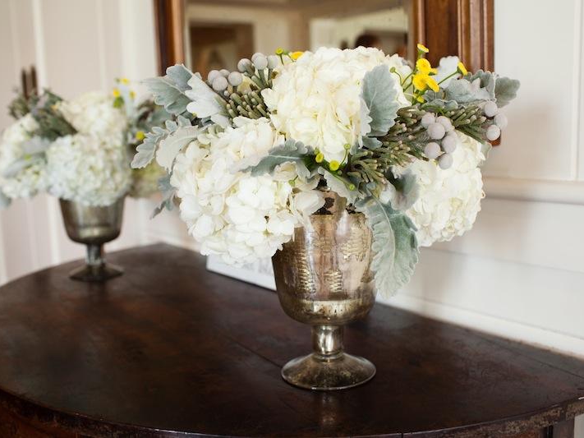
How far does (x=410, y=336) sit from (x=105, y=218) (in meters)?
0.96

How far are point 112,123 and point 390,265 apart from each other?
3.48 feet

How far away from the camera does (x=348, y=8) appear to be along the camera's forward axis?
1448 mm

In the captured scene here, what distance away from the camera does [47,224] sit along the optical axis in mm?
3212

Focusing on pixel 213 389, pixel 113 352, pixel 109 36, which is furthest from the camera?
pixel 109 36

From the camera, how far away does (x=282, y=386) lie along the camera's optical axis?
3.35 feet

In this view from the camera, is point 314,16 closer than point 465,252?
No

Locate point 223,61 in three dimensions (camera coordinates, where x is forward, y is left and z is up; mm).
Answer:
(1877, 196, 452)

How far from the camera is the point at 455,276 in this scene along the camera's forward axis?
4.32 ft

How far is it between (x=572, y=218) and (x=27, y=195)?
1344 mm

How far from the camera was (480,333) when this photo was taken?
4.09ft

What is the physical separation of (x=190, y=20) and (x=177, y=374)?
1.21 m

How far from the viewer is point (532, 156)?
1.16 meters

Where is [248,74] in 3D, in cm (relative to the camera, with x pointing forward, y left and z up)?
(92, 6, 20)

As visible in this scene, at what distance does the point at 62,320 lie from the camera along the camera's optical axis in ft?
4.69

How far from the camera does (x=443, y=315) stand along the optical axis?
1338mm

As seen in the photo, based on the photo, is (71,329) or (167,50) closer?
(71,329)

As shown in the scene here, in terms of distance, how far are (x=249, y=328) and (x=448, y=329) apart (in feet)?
1.29

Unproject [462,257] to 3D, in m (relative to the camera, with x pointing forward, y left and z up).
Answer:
(1.30, -0.34, -0.08)

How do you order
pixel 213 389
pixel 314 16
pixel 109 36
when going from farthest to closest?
pixel 109 36, pixel 314 16, pixel 213 389

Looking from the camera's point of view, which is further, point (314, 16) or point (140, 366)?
point (314, 16)

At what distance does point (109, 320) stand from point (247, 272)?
0.38 m

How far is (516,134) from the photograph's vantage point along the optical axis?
1178mm
